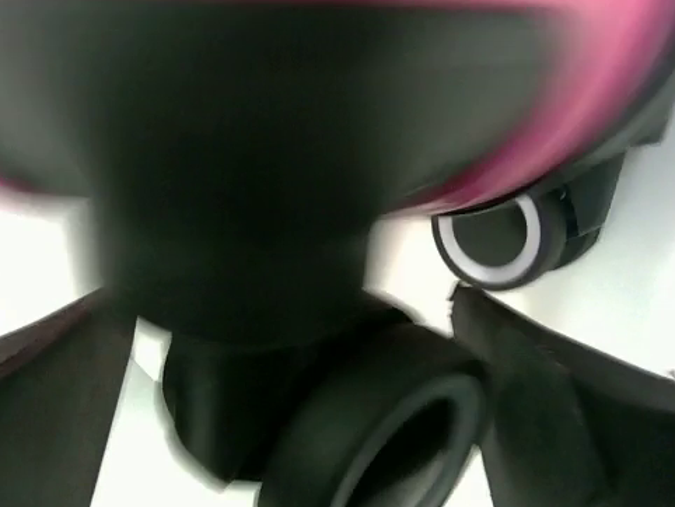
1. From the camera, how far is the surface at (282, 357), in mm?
99
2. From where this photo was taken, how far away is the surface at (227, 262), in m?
0.088
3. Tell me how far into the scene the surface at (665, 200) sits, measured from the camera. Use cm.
21.6
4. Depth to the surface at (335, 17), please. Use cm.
7.0
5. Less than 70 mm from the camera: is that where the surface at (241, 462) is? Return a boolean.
false
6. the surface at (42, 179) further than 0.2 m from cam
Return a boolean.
false
